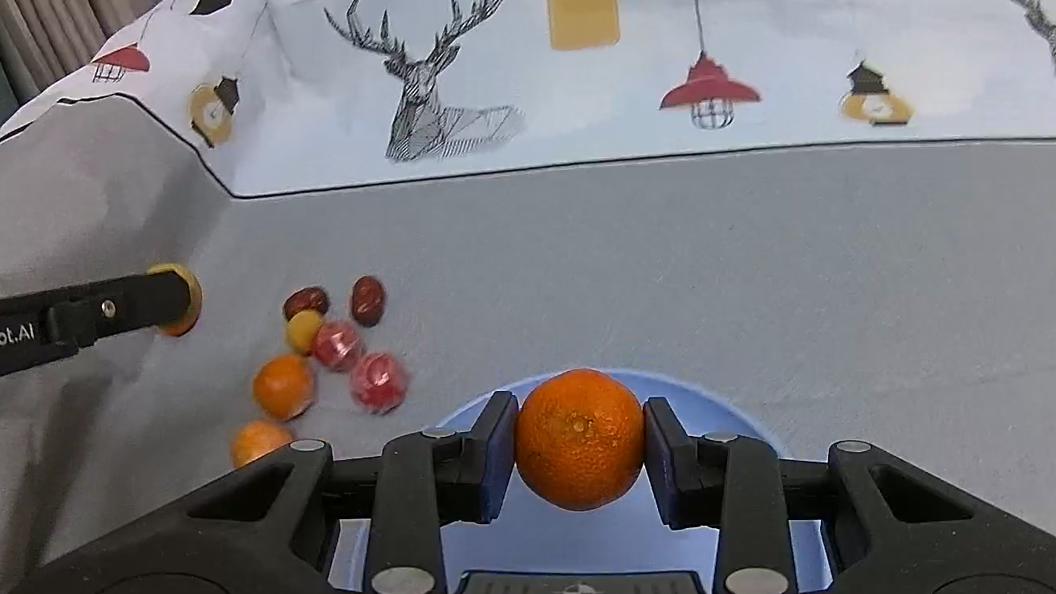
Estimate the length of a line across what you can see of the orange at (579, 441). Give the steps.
Real size ~ 3.2 cm
Edges: (579, 369), (579, 511)
Size in pixels = 511 - 369 = 142 px
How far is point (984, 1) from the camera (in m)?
0.42
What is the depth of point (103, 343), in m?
0.34
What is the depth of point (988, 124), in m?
0.40
